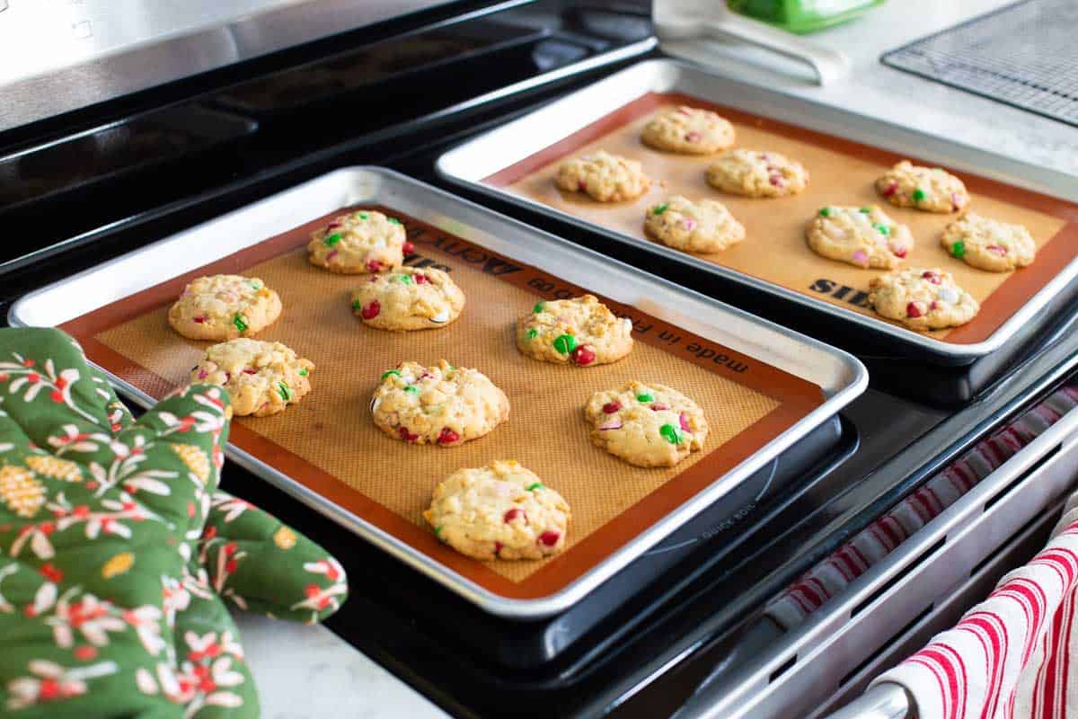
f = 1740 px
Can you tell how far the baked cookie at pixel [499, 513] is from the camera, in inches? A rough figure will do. Roughly 38 in.
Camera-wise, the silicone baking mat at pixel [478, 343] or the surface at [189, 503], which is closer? It's the surface at [189, 503].
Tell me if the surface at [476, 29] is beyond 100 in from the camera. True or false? False
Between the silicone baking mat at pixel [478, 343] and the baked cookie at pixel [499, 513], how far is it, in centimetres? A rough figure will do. 22 cm
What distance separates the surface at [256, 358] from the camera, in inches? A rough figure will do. It's roughly 44 in from the lens.
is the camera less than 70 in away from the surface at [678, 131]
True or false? True
